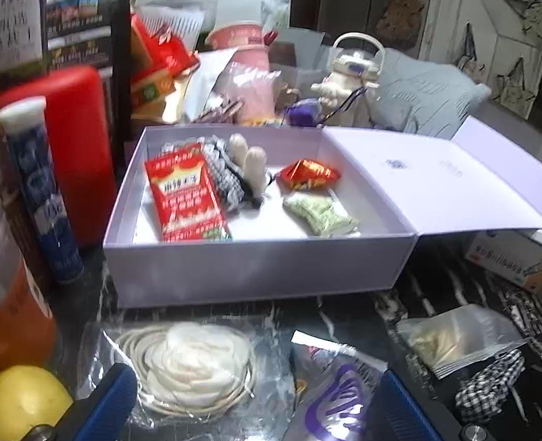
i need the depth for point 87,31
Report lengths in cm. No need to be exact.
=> 25 cm
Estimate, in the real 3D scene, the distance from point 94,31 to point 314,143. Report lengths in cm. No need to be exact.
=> 30 cm
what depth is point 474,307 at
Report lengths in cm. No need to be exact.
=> 20 cm
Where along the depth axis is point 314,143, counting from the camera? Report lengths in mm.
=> 400 mm
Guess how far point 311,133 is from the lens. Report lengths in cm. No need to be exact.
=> 39 cm
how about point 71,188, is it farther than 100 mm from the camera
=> yep
